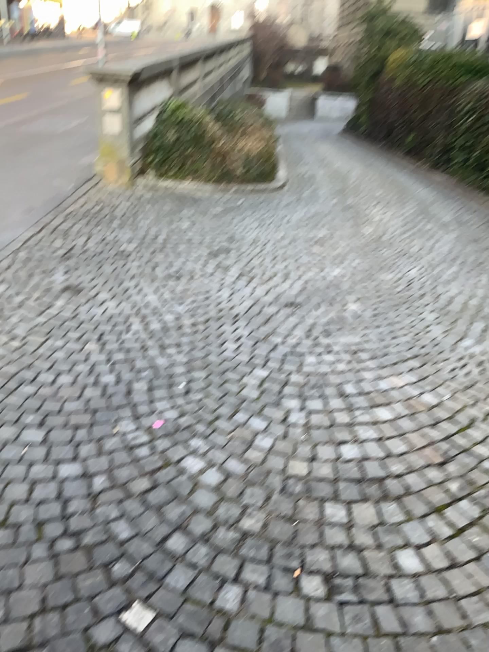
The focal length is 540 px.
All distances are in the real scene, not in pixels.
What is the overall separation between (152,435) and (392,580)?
105cm

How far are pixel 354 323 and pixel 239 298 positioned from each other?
72cm

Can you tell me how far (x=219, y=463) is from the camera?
2100 mm

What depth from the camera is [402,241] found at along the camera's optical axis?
455 centimetres

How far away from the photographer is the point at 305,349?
2.86 m

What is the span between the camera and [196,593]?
1597mm

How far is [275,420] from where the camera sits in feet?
7.67

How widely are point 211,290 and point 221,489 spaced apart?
1653 millimetres

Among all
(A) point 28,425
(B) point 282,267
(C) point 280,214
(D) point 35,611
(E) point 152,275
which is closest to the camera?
(D) point 35,611

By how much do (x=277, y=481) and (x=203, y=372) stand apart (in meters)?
0.76

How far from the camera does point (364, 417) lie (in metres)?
2.37

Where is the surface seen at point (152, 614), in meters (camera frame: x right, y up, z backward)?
(-0.26, -0.83, -1.53)

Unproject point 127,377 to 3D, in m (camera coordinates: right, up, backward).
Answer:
(-0.55, -0.27, -2.55)

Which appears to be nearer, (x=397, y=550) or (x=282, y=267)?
(x=397, y=550)

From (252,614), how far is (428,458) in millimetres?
976

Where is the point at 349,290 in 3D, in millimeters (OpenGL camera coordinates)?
(695, 188, -3572)

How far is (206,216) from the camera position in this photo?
181 inches

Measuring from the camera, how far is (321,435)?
89.0 inches

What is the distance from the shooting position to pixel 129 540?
1.77 metres

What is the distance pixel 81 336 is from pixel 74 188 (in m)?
2.52

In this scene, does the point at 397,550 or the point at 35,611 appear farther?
the point at 397,550

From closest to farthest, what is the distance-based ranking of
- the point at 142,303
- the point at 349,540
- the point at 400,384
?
the point at 349,540 → the point at 400,384 → the point at 142,303

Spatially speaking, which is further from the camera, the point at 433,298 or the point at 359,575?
the point at 433,298
